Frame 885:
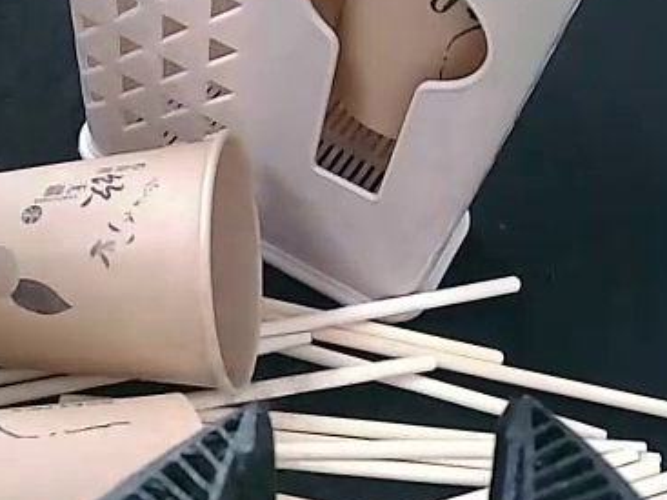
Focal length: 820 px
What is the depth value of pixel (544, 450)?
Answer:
approximately 11.7 centimeters
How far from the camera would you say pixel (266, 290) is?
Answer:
approximately 27.3 centimeters
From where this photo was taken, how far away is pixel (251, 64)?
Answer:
approximately 22.0 centimeters
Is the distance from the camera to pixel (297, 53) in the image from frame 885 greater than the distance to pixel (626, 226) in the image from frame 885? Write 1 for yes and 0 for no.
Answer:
0
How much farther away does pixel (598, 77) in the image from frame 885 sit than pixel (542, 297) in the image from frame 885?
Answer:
approximately 6.8 centimeters
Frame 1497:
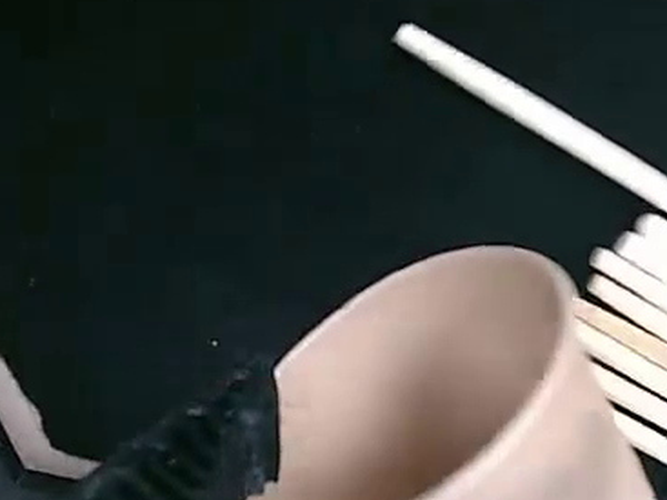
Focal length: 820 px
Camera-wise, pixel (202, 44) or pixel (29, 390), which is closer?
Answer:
pixel (202, 44)
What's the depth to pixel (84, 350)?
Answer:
approximately 18.9 centimeters
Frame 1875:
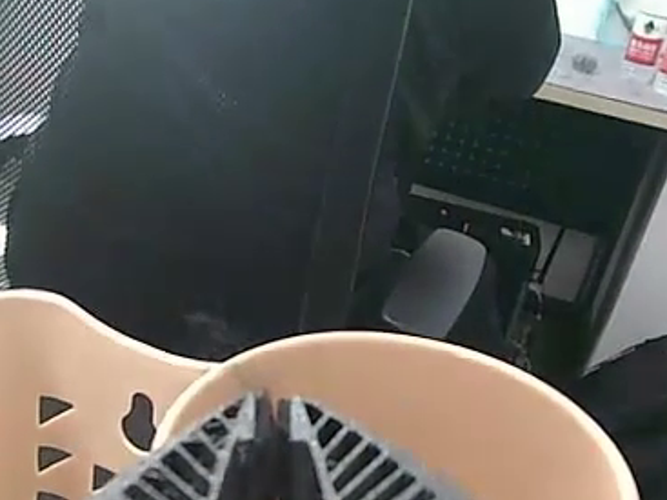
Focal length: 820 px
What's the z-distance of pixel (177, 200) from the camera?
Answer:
approximately 59.1 centimeters
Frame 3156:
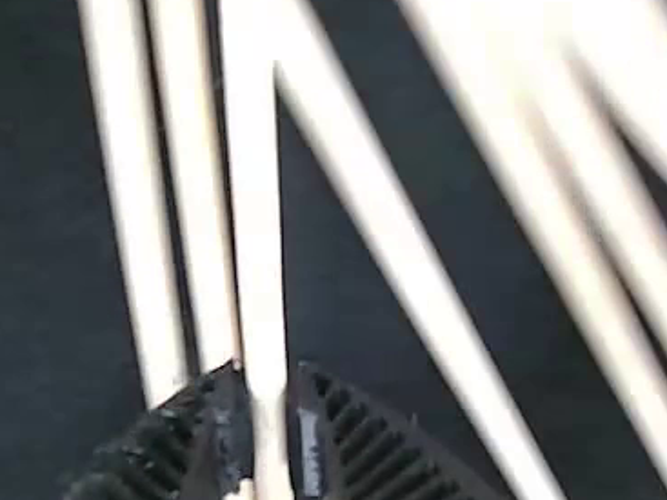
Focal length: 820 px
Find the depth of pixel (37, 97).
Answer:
approximately 13.5 centimeters
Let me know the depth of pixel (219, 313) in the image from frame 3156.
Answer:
approximately 15.3 centimeters
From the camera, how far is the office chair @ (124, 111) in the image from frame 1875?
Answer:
approximately 56.9 centimeters
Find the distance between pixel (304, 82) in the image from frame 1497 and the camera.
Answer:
approximately 16.8 centimeters
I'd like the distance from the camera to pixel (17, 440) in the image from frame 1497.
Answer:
approximately 19.8 centimeters
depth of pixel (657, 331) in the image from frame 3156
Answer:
approximately 17.3 centimeters
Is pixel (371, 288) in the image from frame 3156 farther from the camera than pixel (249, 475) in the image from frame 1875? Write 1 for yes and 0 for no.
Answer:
1
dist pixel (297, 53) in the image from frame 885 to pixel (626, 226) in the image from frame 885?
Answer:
approximately 15.9 centimeters
